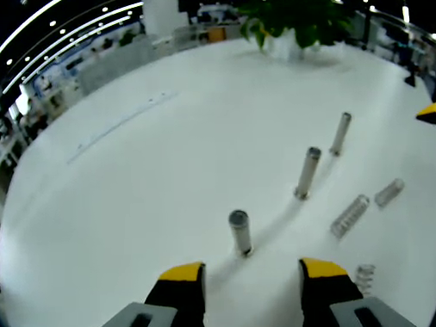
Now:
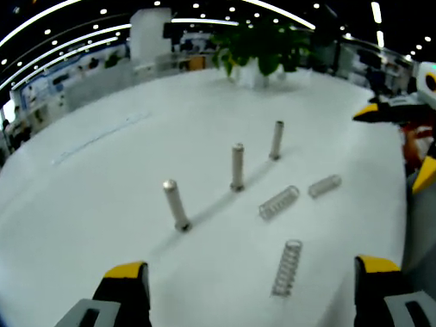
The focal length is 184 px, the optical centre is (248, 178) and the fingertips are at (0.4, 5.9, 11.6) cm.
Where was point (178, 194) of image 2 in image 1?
[248, 227]
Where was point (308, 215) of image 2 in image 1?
[377, 230]
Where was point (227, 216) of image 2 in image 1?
[295, 234]
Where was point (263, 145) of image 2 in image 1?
[313, 134]
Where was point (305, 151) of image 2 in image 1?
[363, 144]
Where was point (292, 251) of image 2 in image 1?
[365, 276]
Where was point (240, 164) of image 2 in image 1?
[313, 171]
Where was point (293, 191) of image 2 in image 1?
[364, 202]
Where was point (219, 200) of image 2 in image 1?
[282, 211]
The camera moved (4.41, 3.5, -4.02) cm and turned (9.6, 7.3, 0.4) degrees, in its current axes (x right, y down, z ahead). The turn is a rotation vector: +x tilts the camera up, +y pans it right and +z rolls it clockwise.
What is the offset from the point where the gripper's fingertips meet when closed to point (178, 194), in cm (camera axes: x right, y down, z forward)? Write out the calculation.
In image 1: (248, 227)
Lens distortion: small
With the camera's turn undone = (248, 227) rotated by (-9.6, -7.3, -0.4) degrees = (224, 263)
Disparity in y = 263 - 194 = 69 px
Pixels from centre = 263 - 178 = 85 px
Depth = (focal length * move down - pixels from centre * move ahead) / disparity = (184 * 3.5 - 85 * (-4.02)) / 69 = (644 - (-341.7)) / 69 = 985.7 / 69 = 14.3 cm
Right of the camera ~ -5.7 cm
Down from the camera ~ 1.3 cm
From the fingertips = (right, down, depth) - fingertips = (-5.7, 1.3, 14.3) - (0.4, 5.9, 11.6) = (-6.1, -4.6, 2.7) cm
Between the fingers? no
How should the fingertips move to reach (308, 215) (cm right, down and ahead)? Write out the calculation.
In image 1: (377, 230)
Lens distortion: too large to triangulate
Depth ~ 19.2 cm
Right of the camera ~ 6.7 cm
Down from the camera ~ 4.1 cm
From the fingertips = (right, down, depth) - fingertips = (6.7, 4.1, 19.2) - (0.4, 5.9, 11.6) = (6.3, -1.8, 7.6) cm
Between the fingers? no
